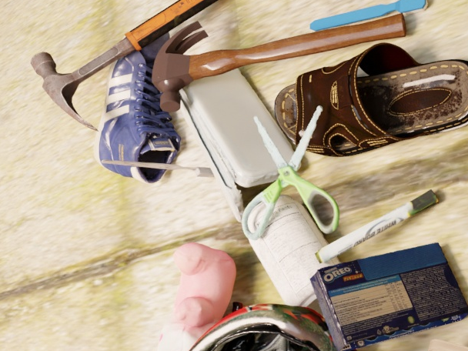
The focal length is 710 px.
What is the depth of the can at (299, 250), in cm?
82.2
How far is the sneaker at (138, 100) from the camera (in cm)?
100.5
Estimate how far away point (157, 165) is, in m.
0.899
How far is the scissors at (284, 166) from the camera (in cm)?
80.1
